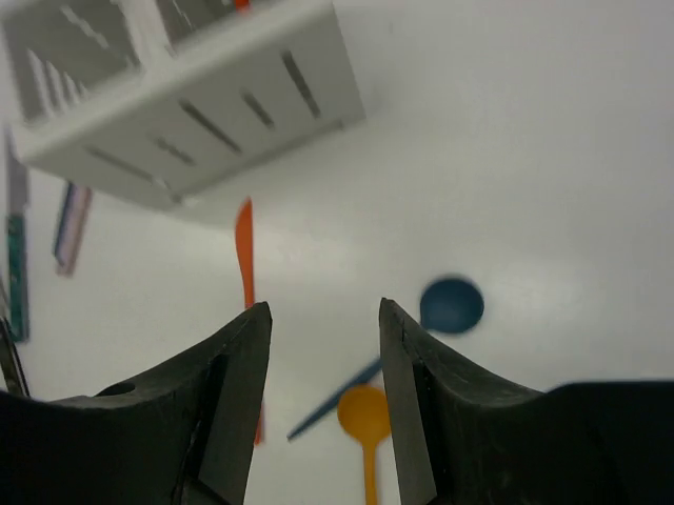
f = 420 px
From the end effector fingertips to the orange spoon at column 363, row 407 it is 0.169 m.
